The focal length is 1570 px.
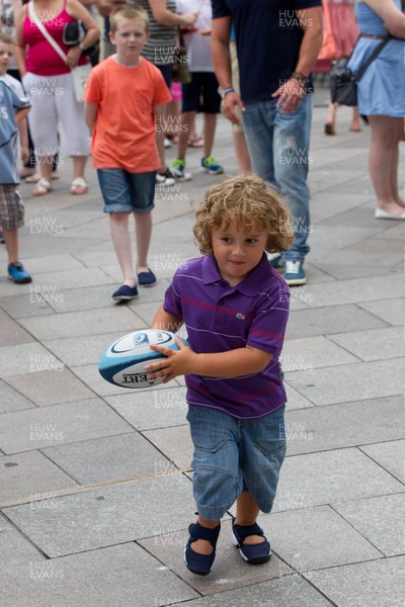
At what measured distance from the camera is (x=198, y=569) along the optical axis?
17.3 ft

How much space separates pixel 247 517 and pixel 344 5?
14.0m

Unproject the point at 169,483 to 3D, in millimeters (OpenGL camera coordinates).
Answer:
(-131, -713, -6229)

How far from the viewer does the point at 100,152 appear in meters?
9.90

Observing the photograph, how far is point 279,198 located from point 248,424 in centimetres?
77

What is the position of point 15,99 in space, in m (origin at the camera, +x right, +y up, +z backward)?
(-1.25, 1.37, -10.54)

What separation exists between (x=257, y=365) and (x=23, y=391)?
118 inches

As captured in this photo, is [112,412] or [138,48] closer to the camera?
[112,412]

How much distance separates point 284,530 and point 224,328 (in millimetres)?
1011

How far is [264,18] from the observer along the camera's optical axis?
978 centimetres

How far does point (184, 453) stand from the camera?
261 inches

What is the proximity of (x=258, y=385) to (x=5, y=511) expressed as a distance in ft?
4.18

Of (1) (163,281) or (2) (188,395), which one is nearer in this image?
(2) (188,395)

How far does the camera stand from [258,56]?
9925 millimetres

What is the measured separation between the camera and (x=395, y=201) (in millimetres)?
12359

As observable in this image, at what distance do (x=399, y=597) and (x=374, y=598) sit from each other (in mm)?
81

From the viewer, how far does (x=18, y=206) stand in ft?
34.5

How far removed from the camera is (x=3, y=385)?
25.8 feet

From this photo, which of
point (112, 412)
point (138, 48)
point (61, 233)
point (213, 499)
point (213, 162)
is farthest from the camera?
point (213, 162)

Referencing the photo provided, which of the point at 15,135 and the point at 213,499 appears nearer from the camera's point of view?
the point at 213,499

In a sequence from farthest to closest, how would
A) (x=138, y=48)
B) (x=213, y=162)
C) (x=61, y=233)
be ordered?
(x=213, y=162), (x=61, y=233), (x=138, y=48)

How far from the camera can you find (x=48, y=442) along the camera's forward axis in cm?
685

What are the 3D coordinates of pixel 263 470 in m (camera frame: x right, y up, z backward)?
(0.21, -0.56, -5.27)
